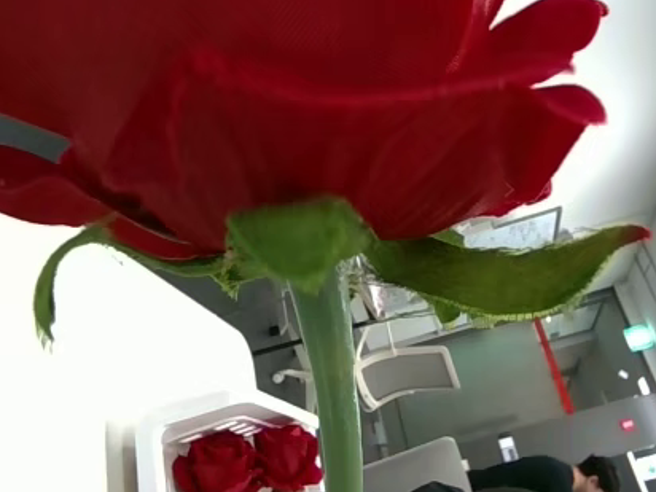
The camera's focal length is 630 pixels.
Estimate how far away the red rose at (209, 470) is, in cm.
63.0
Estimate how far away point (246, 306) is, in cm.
326.8
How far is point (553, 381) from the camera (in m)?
4.97
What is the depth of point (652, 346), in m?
5.00
